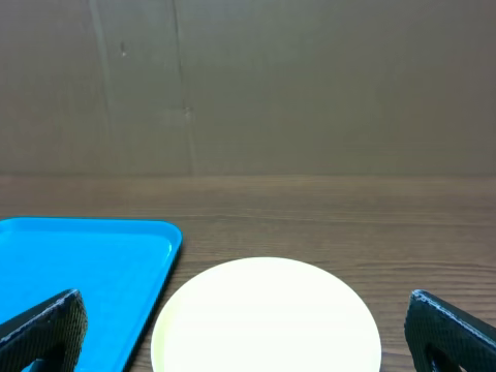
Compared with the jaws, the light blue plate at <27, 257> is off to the left.
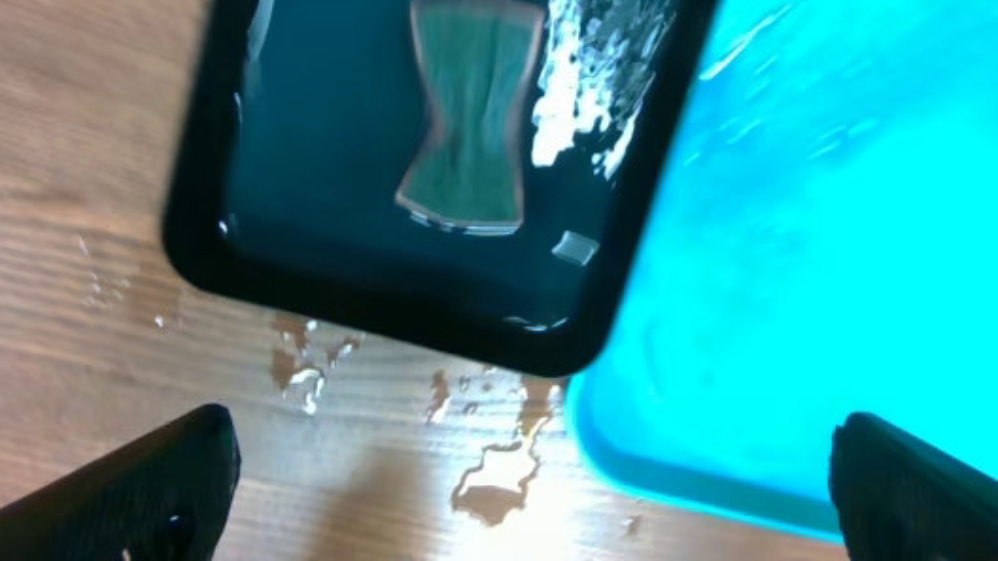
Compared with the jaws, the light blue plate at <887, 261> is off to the right.
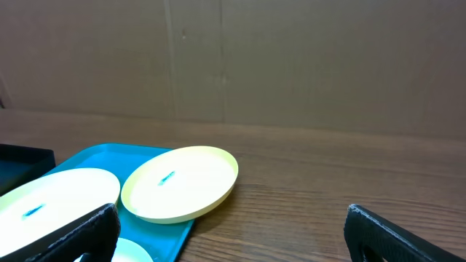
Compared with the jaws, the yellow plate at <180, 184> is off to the left.
